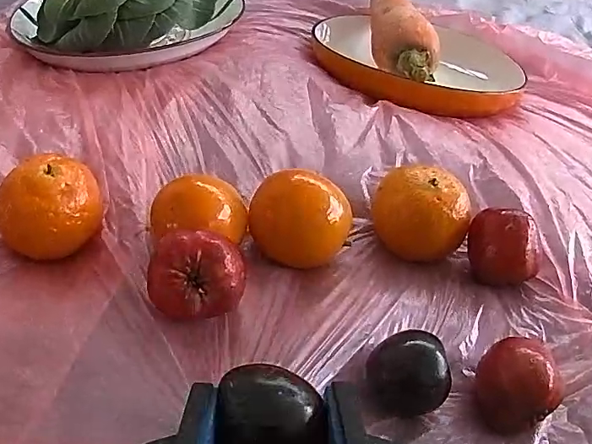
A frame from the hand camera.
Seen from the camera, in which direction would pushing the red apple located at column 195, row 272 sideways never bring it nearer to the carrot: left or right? left
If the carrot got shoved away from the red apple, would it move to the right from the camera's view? yes
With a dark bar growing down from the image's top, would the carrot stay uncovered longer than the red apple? no
